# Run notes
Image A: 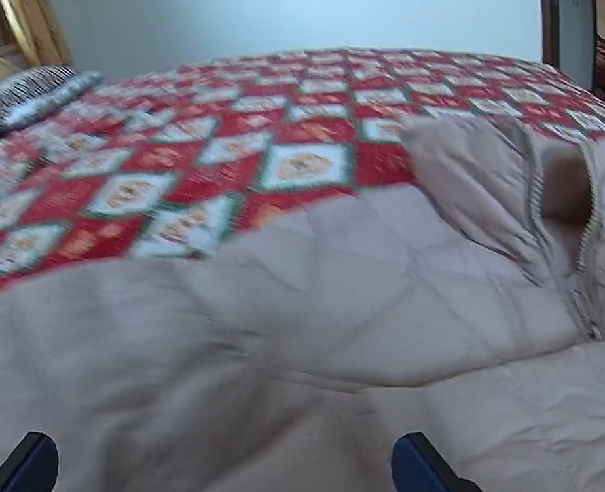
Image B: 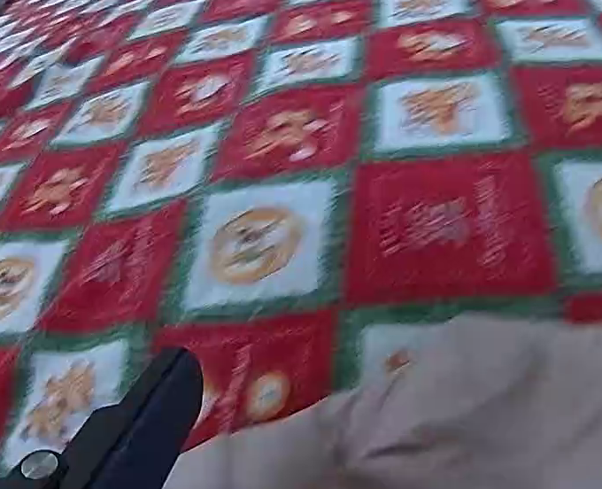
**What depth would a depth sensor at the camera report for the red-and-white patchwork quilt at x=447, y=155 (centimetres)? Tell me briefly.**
It's about 27.4 cm away.

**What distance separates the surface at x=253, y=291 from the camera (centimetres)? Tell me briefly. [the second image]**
Its depth is about 25.3 cm.

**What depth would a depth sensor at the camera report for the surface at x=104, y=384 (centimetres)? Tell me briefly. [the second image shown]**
Around 24.2 cm.

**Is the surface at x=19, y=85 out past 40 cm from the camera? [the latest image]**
Yes.

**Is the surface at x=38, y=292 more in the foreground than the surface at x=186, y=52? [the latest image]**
Yes.

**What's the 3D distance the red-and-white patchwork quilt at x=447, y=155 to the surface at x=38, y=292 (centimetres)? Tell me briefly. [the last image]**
About 25.0 cm.

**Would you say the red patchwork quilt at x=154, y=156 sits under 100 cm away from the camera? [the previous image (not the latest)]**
Yes.

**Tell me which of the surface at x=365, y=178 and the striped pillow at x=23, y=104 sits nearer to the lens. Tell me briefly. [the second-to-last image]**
Looks like the surface at x=365, y=178.

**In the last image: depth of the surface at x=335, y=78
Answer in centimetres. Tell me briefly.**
The surface at x=335, y=78 sits about 36.1 cm away.

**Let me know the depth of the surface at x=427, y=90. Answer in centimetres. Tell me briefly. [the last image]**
Approximately 32.0 cm.

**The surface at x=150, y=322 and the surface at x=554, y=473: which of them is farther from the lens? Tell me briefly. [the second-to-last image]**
That would be the surface at x=150, y=322.

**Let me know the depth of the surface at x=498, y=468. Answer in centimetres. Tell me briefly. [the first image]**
Estimated at 10.6 cm.

